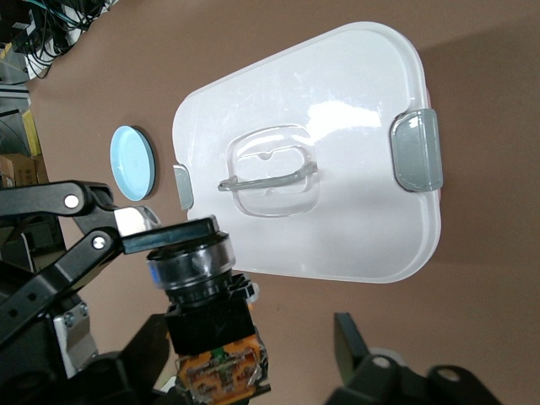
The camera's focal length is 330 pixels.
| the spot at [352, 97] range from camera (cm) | 28.9 |
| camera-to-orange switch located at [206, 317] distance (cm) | 12.0 |
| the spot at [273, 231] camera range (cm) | 37.8 |
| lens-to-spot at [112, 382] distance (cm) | 10.0 |
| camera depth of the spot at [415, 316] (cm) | 45.0 |
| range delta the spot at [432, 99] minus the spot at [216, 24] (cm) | -18.7 |
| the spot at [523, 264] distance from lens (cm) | 36.1 |
